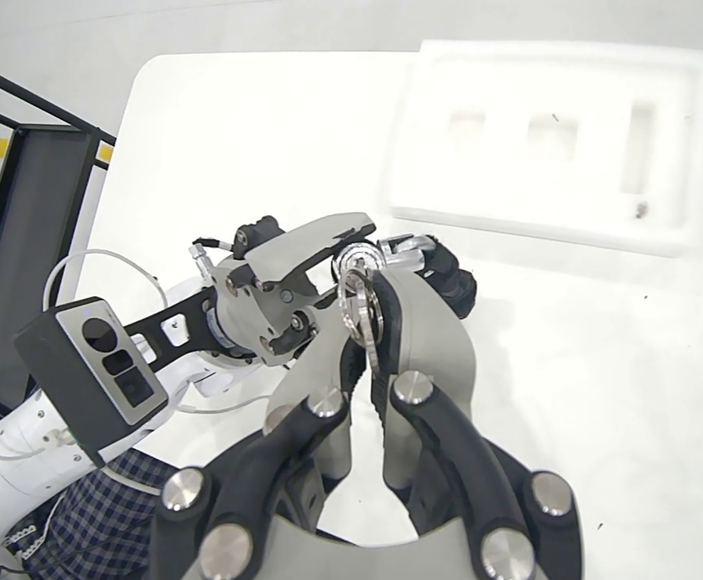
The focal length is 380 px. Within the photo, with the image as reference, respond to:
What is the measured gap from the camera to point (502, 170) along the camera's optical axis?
39.3 cm

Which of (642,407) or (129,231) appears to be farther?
(129,231)

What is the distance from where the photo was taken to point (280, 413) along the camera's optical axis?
86 millimetres

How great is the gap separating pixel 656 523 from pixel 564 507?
0.42 m

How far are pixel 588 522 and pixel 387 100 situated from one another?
0.53m

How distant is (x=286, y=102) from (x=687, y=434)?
62.1cm

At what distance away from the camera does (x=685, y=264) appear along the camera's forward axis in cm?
34.8

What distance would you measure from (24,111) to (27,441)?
2243 millimetres

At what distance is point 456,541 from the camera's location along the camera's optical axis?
5.8 centimetres

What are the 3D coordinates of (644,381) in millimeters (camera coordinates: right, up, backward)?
(296, -93, -348)

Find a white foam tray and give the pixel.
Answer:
[551, 228]

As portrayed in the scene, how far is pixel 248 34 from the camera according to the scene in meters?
1.42

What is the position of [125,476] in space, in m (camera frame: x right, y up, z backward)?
(-0.358, -0.292, -0.596)

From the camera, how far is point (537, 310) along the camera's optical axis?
1.287ft

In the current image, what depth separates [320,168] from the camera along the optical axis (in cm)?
50.0

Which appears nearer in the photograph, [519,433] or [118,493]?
[519,433]

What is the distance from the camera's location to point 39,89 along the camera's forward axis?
1.81 meters

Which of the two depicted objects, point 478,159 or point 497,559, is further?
point 478,159
